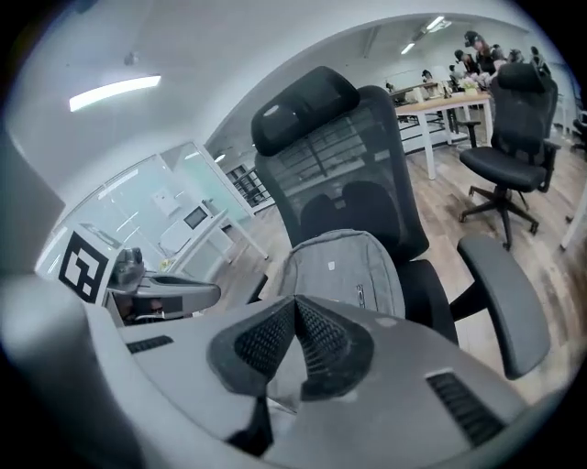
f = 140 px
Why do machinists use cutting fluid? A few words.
To cool and lubricate the cut
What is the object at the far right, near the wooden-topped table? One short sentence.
It is a black office chair on wheels.
Is the headrest at (304, 112) more distant from the camera than 0.77 meters? Return a boolean.
False
Depth to the black office chair at (354, 152), please. Measure in metres. Just the number.
0.36
Depth of the surface at (211, 195) from the viewer in metres? Just the number.
3.25
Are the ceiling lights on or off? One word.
On
The headrest at (304, 112) from the surface at (326, 115), distance in metres? Just the number.
0.06
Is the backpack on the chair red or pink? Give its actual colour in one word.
Grey
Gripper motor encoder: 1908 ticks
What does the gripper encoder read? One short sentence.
The gripper encoder reads 1908 ticks.
